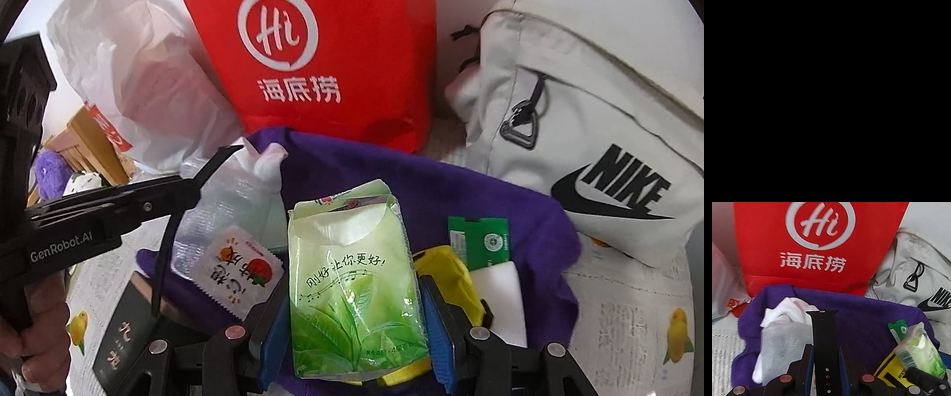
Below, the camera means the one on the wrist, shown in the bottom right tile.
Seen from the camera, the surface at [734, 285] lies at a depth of 23.5 cm.
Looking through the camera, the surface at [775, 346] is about 13.8 cm away.
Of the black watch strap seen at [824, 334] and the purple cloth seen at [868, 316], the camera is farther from the purple cloth.
